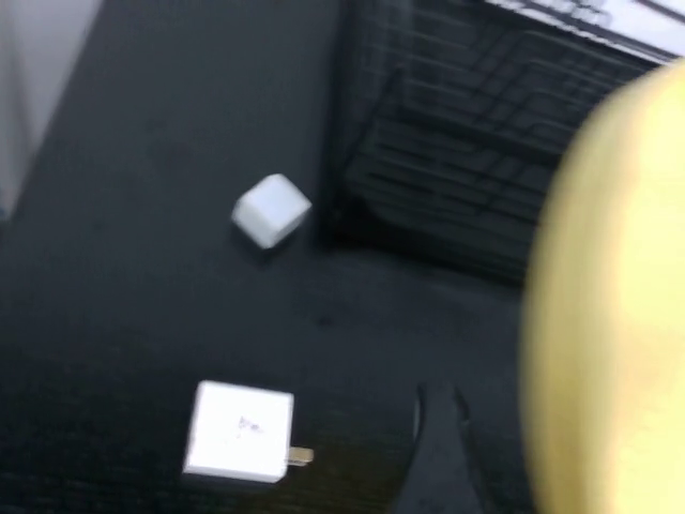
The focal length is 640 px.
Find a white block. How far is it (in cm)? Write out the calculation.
Location: (239, 432)
Edge pixels: (189, 426), (290, 438)
Apparent size = sqrt((290 - 189)^2 + (438 - 426)^2) = 102 px
Real size: about 5.7 cm
Distance = focal length * real size / apparent size = 640 * 5.7 / 102 = 35.8 cm
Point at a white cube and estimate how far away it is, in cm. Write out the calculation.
Location: (270, 209)
Edge pixels: (246, 234), (294, 186)
Apparent size = sqrt((294 - 246)^2 + (234 - 186)^2) = 68 px
Real size: about 4.8 cm
Distance = focal length * real size / apparent size = 640 * 4.8 / 68 = 45.2 cm
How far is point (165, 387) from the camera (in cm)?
39.1
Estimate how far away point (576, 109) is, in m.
0.65
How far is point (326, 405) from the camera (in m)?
0.42
